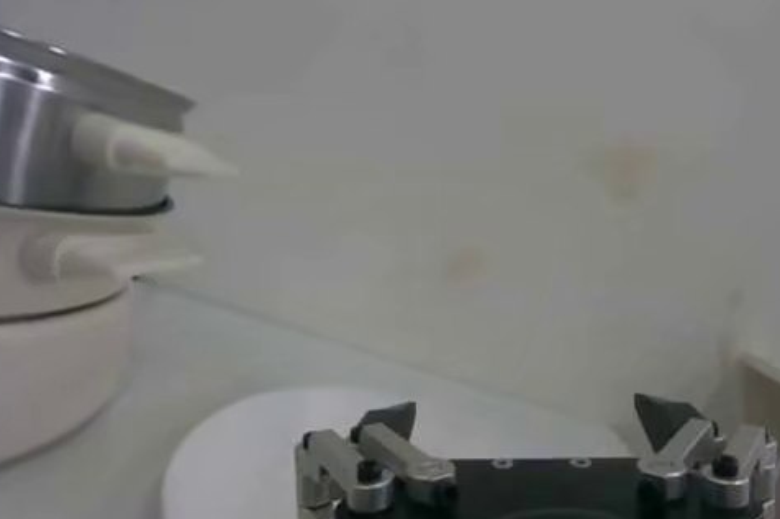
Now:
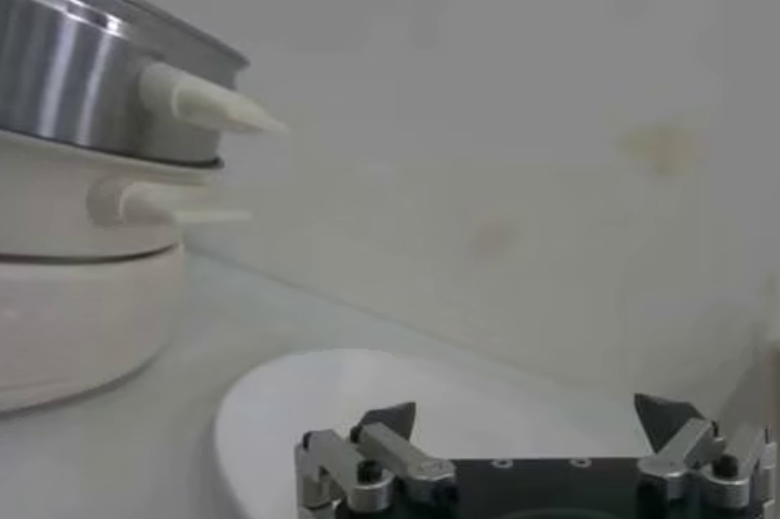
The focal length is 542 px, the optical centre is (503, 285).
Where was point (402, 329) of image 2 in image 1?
[370, 359]
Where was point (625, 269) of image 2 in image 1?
[592, 290]
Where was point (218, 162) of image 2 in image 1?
[166, 204]
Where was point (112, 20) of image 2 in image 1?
[42, 75]
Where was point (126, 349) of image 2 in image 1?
[70, 403]
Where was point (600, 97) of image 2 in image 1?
[562, 122]
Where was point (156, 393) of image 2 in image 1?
[105, 445]
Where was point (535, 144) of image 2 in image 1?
[498, 170]
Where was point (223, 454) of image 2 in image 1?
[170, 511]
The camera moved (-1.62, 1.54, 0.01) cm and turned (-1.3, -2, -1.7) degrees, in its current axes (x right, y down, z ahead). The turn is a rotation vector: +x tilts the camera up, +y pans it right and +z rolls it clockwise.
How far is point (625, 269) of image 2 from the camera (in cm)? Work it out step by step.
In image 1: (592, 290)
Lens distortion: small
Corrected for the turn = (592, 290) rotated by (1.3, 2, 1.7) degrees = (612, 281)
Shift in x = 612 - 625 = -13 px
Pixels from centre = 612 - 503 = 109 px
Depth = (focal length · move right - pixels from centre · move ahead) / shift = (542 · (-1.62) - 109 · 0.01) / (-13) = (-878.04 - 1.09) / (-13) = -879.13 / (-13) = 67.6 cm
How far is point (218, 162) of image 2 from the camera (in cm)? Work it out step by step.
In image 1: (166, 204)
Lens distortion: small
Corrected for the turn = (166, 204) rotated by (1.3, 2, 1.7) degrees = (193, 184)
Shift in x = 193 - 218 = -25 px
Pixels from centre = 193 - 503 = -310 px
Depth = (focal length · move right - pixels from centre · move ahead) / shift = (542 · (-1.62) - (-310) · 0.01) / (-25) = (-878.04 - (-3.1)) / (-25) = -874.94 / (-25) = 35.0 cm
